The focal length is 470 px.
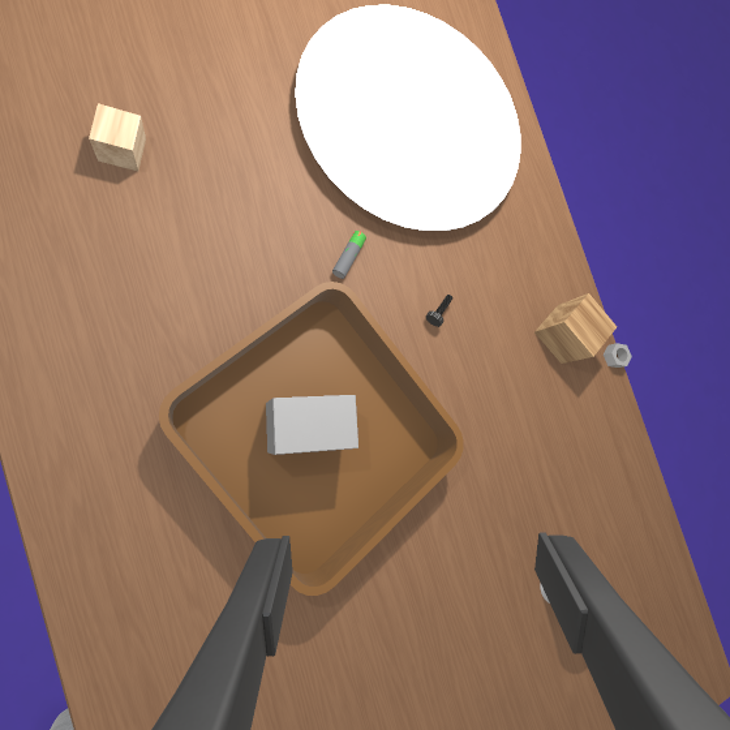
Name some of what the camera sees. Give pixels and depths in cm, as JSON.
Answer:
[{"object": "cube", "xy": [117, 137], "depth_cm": 40.1}, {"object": "tray", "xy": [317, 485], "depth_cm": 43.8}, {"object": "bolt", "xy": [437, 314], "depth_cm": 48.5}, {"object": "battery", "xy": [350, 254], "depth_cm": 47.1}, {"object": "nut", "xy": [621, 357], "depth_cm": 56.8}, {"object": "block", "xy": [312, 424], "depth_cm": 38.8}]

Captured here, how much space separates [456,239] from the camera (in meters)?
0.53

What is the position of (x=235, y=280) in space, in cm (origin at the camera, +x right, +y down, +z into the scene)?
(-12.3, -7.9, 44.7)

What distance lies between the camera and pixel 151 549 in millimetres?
392

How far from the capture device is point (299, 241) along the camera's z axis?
18.57 inches

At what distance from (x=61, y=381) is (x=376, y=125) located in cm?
39.9

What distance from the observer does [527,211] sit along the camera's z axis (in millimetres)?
564

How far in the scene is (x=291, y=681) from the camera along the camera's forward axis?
409 millimetres

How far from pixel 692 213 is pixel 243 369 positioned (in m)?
1.91

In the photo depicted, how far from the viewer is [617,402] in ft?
1.84

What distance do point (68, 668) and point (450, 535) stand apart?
1.109 ft

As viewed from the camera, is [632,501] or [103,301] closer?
[103,301]

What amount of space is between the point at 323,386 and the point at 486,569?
9.81 inches

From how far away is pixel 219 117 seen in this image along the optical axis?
0.47m

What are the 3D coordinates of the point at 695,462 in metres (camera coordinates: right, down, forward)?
(1.078, 0.317, 1.542)

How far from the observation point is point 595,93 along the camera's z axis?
165.7cm

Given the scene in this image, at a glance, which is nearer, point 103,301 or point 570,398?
point 103,301

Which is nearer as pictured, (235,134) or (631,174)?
(235,134)
